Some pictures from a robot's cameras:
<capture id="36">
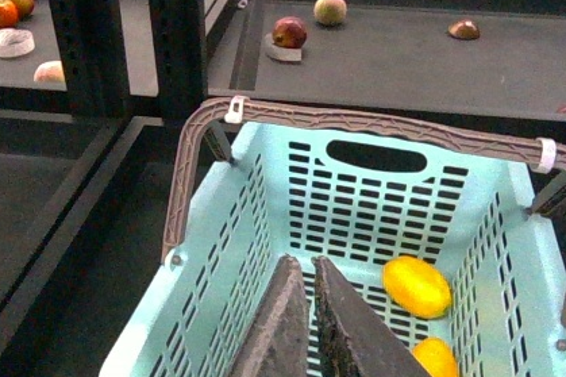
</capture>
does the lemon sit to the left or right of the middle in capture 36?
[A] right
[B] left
[A]
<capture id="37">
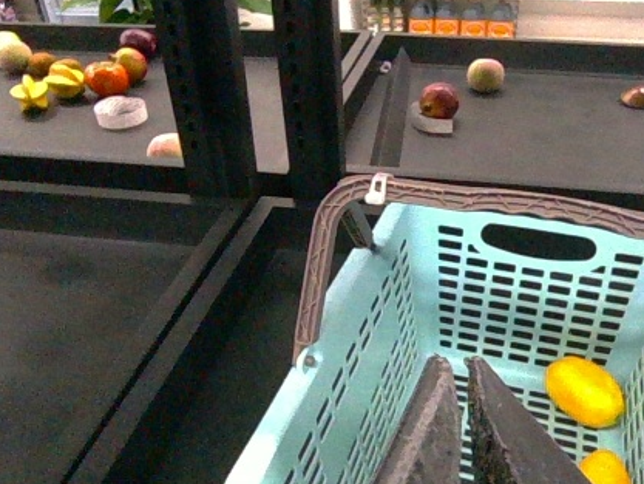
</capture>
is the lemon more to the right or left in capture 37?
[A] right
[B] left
[A]
